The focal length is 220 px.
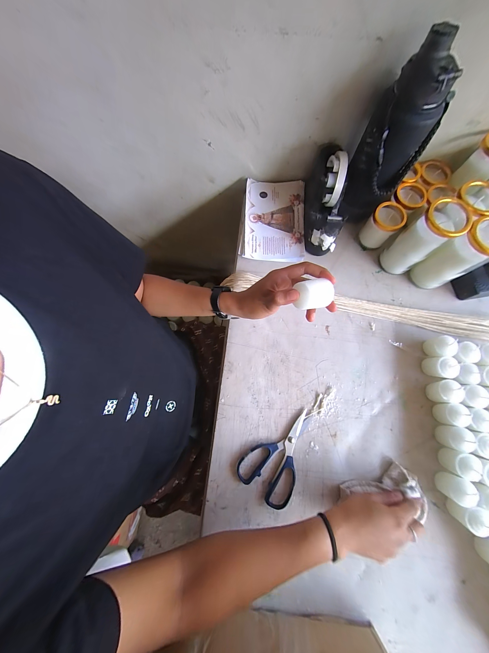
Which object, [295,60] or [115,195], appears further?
[115,195]

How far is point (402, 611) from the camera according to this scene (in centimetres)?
34.2

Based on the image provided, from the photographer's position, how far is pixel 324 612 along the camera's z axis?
34.2cm

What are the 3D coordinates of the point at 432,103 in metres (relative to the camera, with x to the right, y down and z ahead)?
(0.269, -0.319, 0.308)

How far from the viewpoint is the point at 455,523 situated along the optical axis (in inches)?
14.48

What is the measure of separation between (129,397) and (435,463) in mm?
530

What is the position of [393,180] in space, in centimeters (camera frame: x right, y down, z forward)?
(27.9, -27.5, 40.5)

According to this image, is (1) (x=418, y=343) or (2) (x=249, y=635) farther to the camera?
(1) (x=418, y=343)

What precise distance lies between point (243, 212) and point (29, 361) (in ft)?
1.651

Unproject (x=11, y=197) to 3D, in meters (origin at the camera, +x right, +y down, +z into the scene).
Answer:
(-0.178, -0.098, 0.164)

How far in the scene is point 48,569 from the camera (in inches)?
6.67

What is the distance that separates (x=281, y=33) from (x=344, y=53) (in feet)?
0.353

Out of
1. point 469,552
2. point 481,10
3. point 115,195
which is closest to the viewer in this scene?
point 481,10

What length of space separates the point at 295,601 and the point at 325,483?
0.176 metres

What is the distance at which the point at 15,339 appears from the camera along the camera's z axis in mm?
147

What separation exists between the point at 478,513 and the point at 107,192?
1045mm

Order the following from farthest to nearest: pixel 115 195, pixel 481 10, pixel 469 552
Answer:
pixel 115 195 > pixel 469 552 > pixel 481 10

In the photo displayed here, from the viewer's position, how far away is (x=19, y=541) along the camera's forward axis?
15.3cm

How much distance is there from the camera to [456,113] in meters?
0.395

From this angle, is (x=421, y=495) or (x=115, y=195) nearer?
(x=421, y=495)

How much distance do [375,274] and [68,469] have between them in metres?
0.591

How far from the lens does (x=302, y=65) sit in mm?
361

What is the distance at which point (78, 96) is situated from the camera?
0.439 meters
